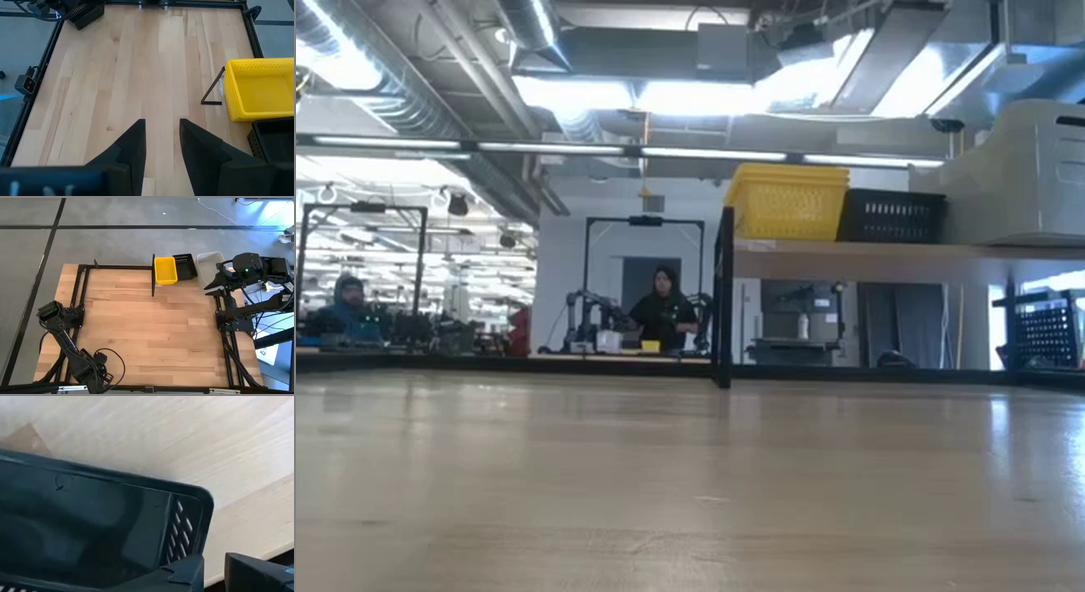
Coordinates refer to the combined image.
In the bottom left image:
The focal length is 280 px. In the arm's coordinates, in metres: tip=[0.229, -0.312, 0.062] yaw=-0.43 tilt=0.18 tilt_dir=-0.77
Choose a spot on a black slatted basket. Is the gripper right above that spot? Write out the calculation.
Black slatted basket: at (55, 533)
Spot straight below the gripper: (183, 507)
Offset right in the image: about -0.084 m
Offset up in the image: about -0.021 m
Image right, in the arm's axes = (cos(yaw), sin(yaw)) = (cos(-0.43), sin(-0.43)) = (0.909, -0.417)
Image up, in the arm's axes = (-sin(yaw), cos(yaw)) = (0.417, 0.909)
Move = offset right * image right + offset up * image up = -0.084 * (0.909, -0.417) + (-0.021) * (0.417, 0.909) = (-0.085, 0.016) m
Goal = tip + move = (0.229, -0.312) + (-0.085, 0.016) = (0.144, -0.296) m
Length of the move = sqrt((-0.085)^2 + 0.016^2) = 0.086 m
Lined up (within 0.02 m)? 0.086 >= 0.02, so no
